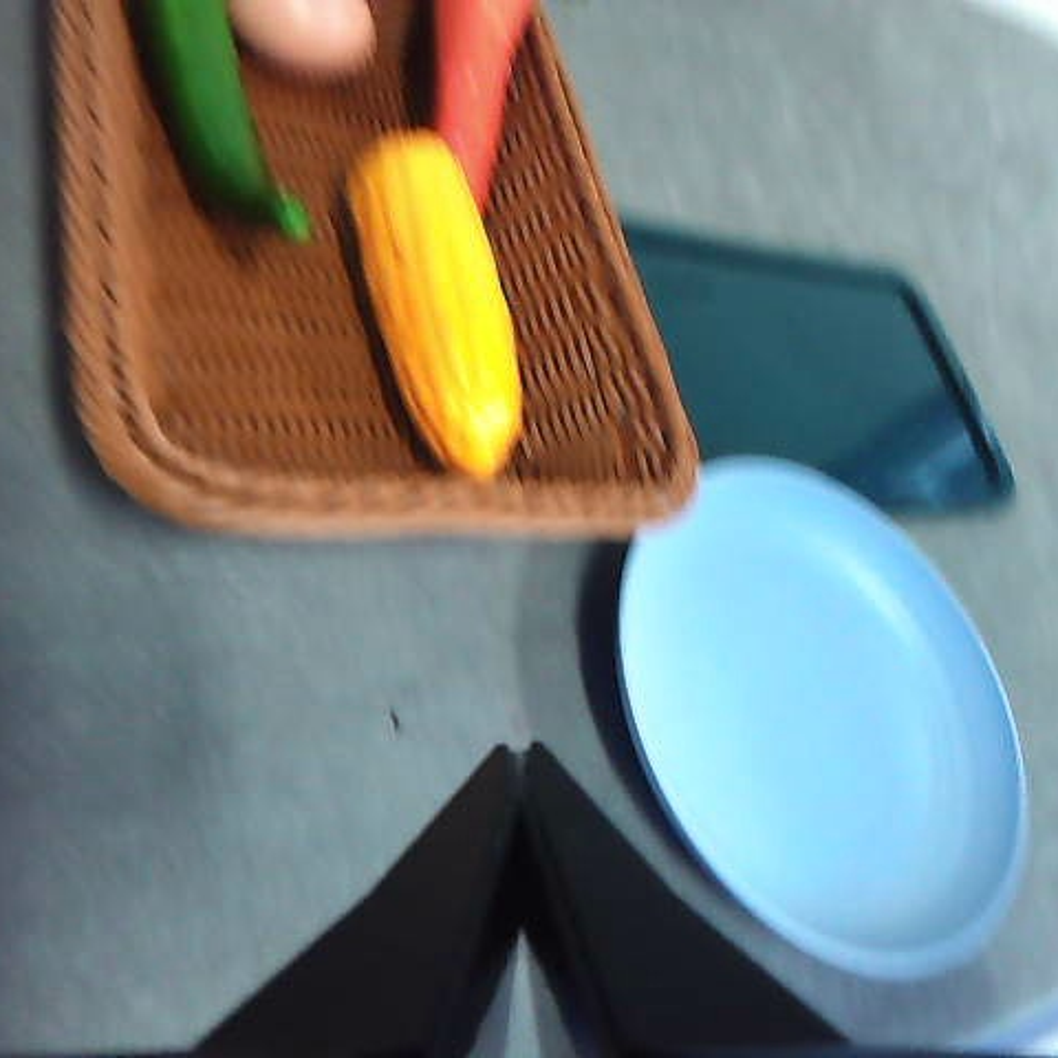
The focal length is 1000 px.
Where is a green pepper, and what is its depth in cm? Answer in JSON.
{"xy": [214, 109], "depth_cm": 34.4}
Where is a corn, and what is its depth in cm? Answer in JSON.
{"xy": [433, 303], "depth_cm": 33.6}
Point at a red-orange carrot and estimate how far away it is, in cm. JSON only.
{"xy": [474, 80], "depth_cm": 39.6}
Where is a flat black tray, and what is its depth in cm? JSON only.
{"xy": [803, 362], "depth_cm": 50.7}
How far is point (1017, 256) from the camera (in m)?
0.702
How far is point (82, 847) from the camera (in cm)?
25.3
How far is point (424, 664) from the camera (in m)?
0.325
